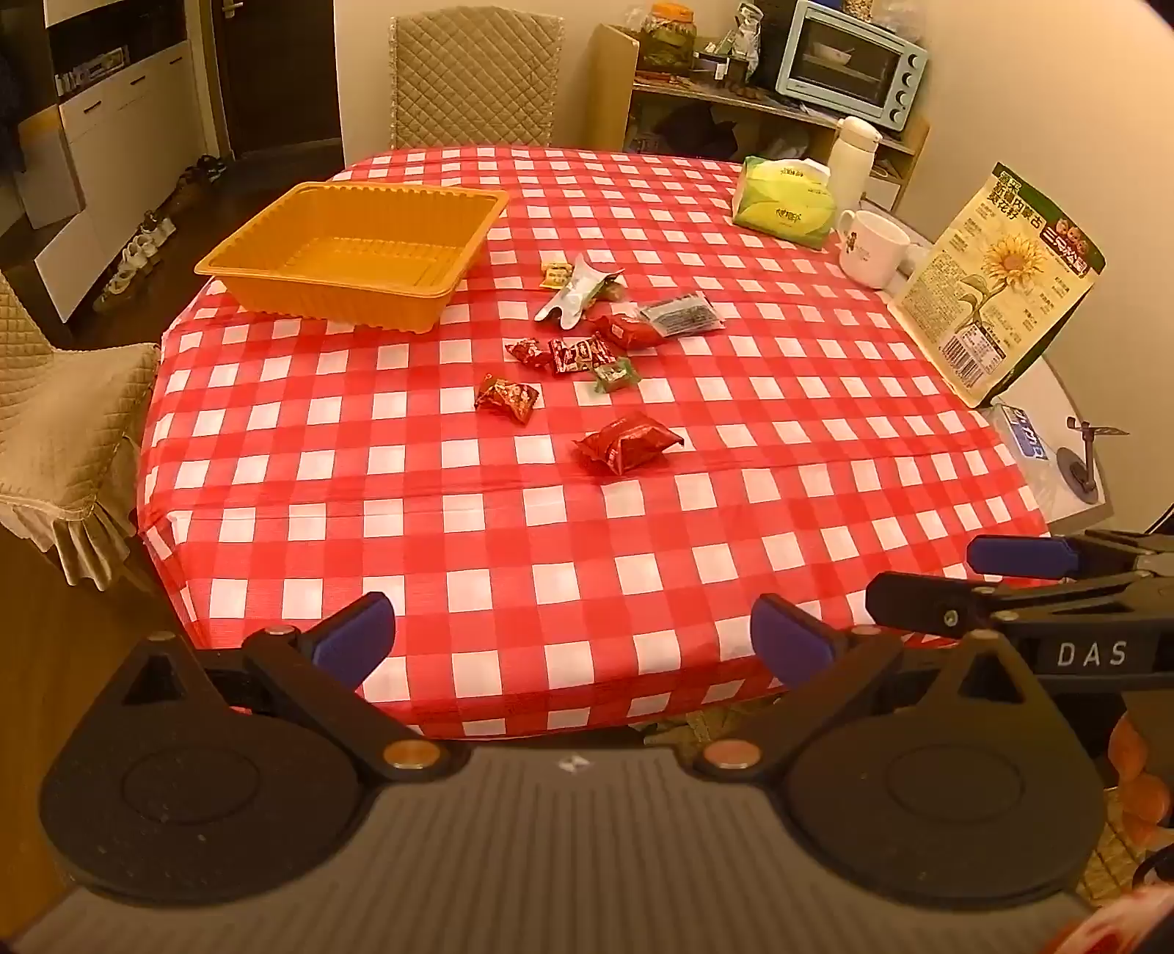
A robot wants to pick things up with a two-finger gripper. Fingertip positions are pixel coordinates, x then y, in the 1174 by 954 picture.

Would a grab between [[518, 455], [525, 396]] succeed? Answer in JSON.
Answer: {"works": false, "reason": "finger_hits_object"}

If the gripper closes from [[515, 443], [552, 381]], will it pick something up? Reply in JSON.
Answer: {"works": false, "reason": "slips"}

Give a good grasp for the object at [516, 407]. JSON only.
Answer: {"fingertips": [[495, 420], [517, 379]]}

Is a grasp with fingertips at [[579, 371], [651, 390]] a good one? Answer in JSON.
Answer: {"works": false, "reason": "slips"}

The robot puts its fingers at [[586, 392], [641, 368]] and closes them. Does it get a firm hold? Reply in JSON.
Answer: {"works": true}

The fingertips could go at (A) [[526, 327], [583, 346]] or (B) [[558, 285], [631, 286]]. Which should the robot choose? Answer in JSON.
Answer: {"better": "B", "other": "slips"}

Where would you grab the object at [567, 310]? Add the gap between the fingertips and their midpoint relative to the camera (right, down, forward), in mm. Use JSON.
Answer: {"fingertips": [[539, 296], [617, 308]], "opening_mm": 76, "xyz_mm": [5, -155, 510]}

